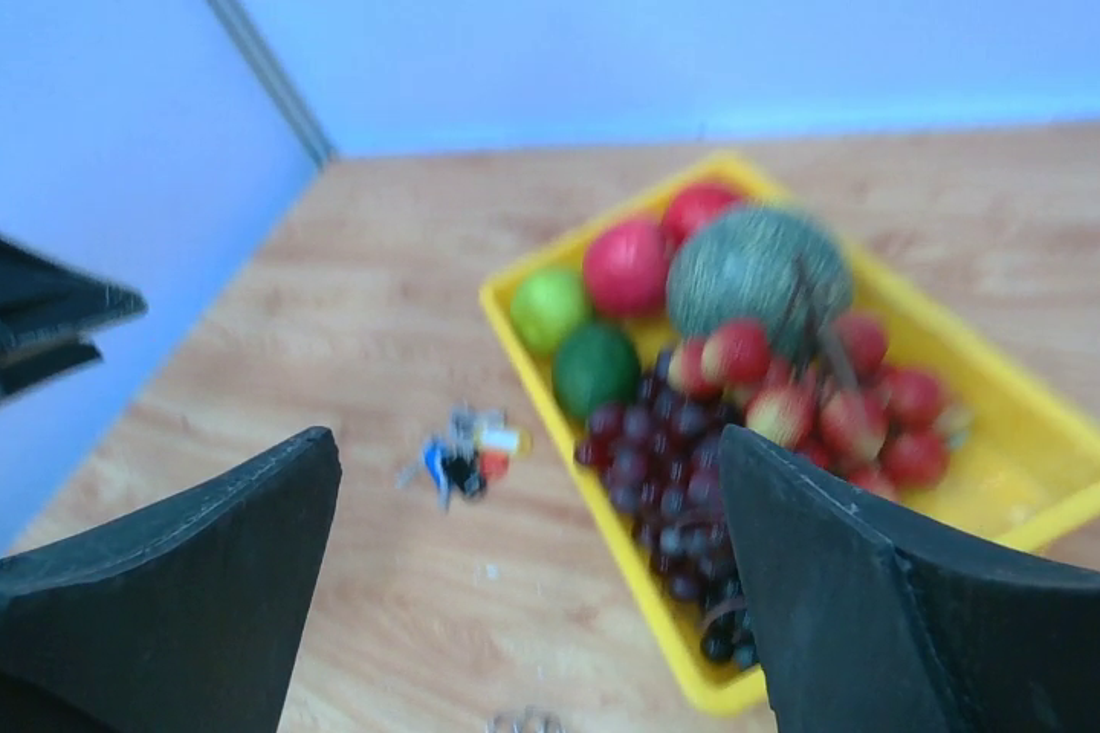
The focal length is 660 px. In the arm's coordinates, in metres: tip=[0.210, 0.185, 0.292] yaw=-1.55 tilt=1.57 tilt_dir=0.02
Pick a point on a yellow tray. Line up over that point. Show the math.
Yellow tray: pixel (1045, 472)
Where the gripper would land: (691, 713)
Error right in the picture ≈ 0.212 m
Error up in the picture ≈ 0.101 m
Picture right, in the arm's axes = (cos(yaw), sin(yaw)) = (cos(-1.55), sin(-1.55)) = (0.021, -1.000)
Picture up, in the arm's axes = (-sin(yaw), cos(yaw)) = (1.000, 0.021)
Move = error right * picture right + error up * picture up = 0.212 * (0.021, -1.000) + 0.101 * (1.000, 0.021) = (0.105, -0.210) m
New position = tip + move = (0.210, 0.185) + (0.105, -0.210) = (0.315, -0.025) m
Distance to move = sqrt(0.105^2 + (-0.210)^2) = 0.235 m
Lined up before moving (within 0.02 m)? 0.235 >= 0.02, so no
